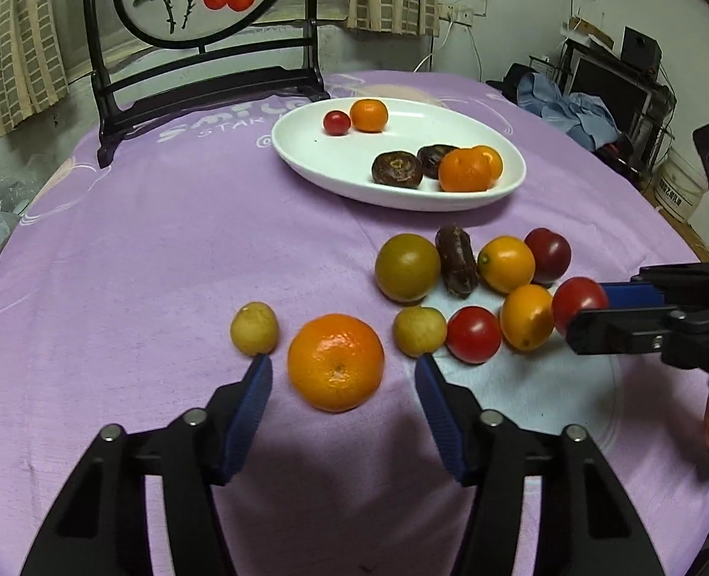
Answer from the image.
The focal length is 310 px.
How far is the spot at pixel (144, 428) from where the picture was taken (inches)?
Around 4.6 inches.
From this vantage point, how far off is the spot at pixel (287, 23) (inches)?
Close to 28.6 inches.
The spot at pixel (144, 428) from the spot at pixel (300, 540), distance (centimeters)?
~9.3 centimeters
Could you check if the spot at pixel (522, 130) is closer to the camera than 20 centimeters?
No
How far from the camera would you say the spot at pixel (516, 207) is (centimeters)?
Maybe 25.8 centimeters.
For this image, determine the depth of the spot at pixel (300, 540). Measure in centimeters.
The camera is 9.5 centimeters from the spot at pixel (300, 540).
